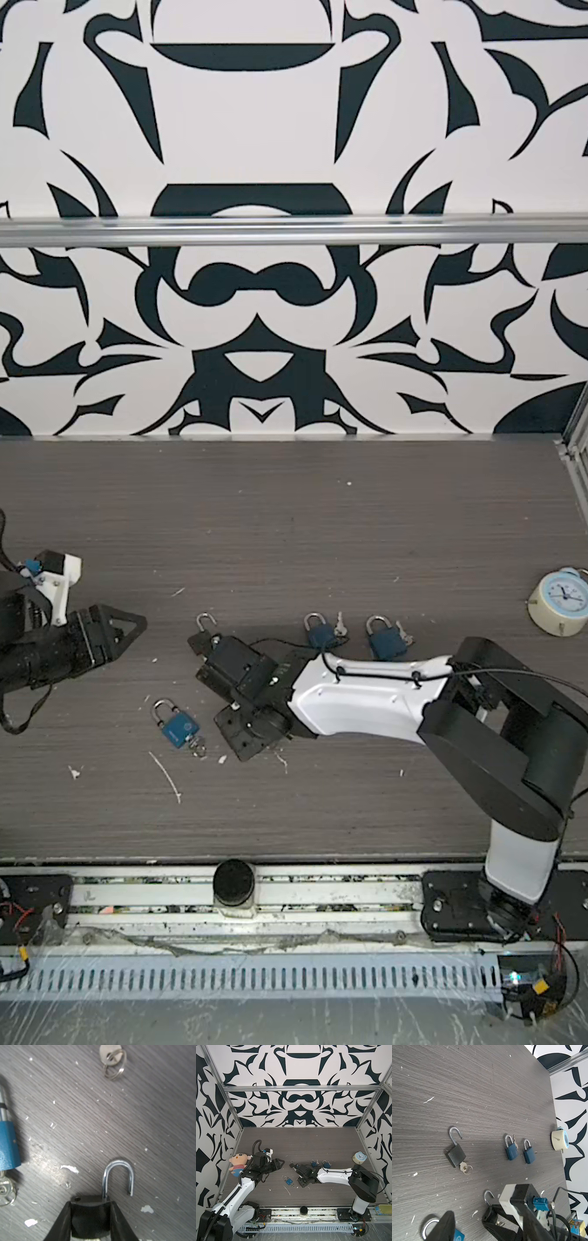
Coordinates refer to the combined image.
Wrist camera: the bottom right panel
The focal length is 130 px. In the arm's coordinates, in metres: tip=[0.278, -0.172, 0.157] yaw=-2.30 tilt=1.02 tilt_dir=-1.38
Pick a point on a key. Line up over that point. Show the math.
Key: pixel (464, 1168)
Where the gripper would land: (414, 1201)
Error right in the picture ~ 0.081 m
Error up in the picture ~ 0.049 m
Picture right, in the arm's axes = (cos(yaw), sin(yaw)) = (cos(-2.30), sin(-2.30)) = (-0.666, -0.746)
Picture up, in the arm's axes = (-sin(yaw), cos(yaw)) = (0.746, -0.666)
Move = error right * picture right + error up * picture up = 0.081 * (-0.666, -0.746) + 0.049 * (0.746, -0.666) = (-0.017, -0.093) m
New position = tip + move = (0.278, -0.172) + (-0.017, -0.093) = (0.261, -0.265) m
Length of the move = sqrt((-0.017)**2 + (-0.093)**2) = 0.095 m
Lined up before the move (within 0.02 m)? 0.095 >= 0.02, so no
